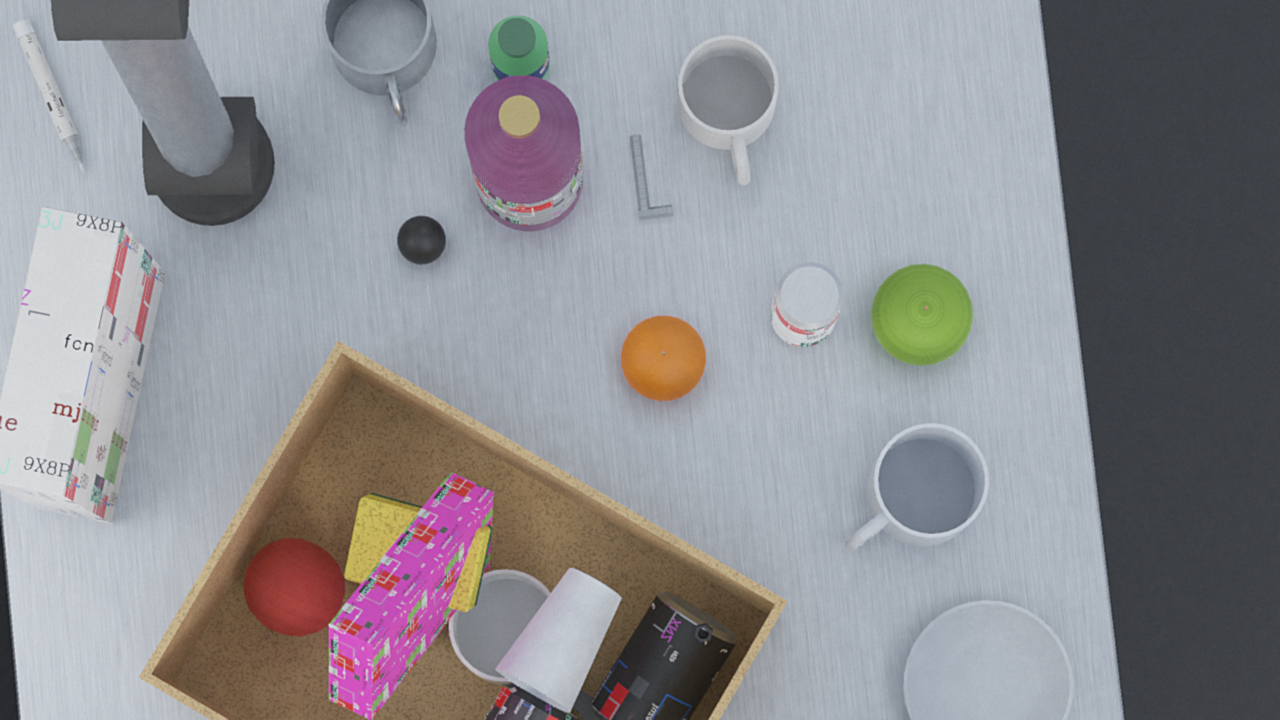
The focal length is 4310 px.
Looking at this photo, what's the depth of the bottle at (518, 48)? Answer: approx. 3.40 m
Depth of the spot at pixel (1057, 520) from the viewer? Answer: approx. 3.48 m
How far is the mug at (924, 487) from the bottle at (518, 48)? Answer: approx. 0.48 m
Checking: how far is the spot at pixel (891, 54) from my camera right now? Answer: approx. 3.52 m
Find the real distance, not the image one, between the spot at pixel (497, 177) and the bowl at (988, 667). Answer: approx. 0.58 m
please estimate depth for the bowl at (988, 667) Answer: approx. 3.46 m
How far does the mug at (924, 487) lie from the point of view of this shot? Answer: approx. 3.48 m
